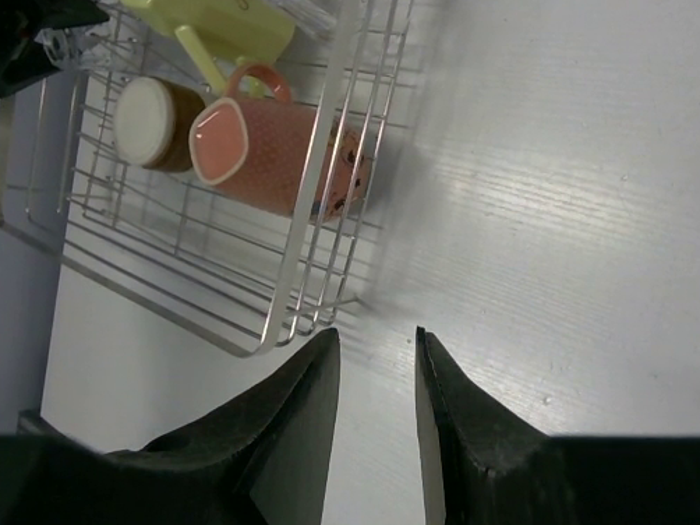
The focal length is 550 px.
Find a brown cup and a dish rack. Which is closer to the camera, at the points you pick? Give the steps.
Brown cup: pixel (155, 111), depth: about 39.0 cm
Dish rack: pixel (251, 278), depth: about 49.4 cm
Compare the depths: 39.0 < 49.4
Answer: brown cup
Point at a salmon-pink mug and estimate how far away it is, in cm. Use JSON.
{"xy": [248, 144], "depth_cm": 32.0}
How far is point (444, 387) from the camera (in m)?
0.101
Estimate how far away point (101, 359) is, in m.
0.629
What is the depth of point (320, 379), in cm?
11.3
